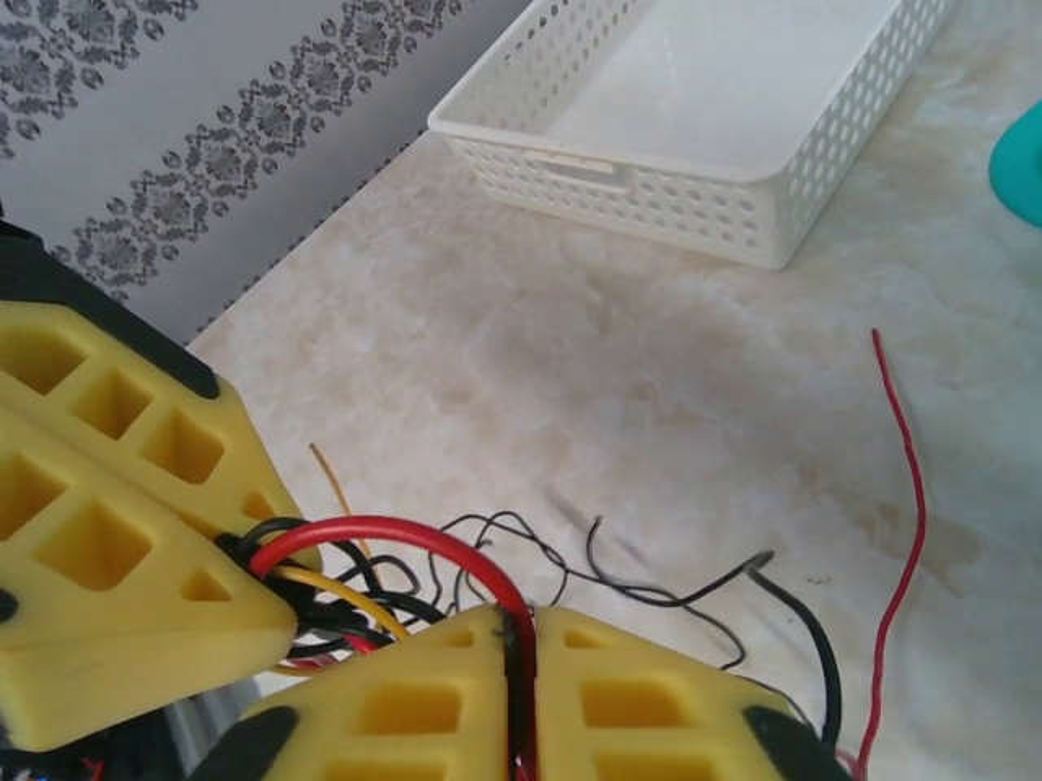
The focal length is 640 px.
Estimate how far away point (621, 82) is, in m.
0.509
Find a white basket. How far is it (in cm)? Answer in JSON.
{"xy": [704, 126], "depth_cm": 44.1}
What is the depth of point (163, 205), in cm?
54.9
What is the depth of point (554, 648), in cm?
7.6
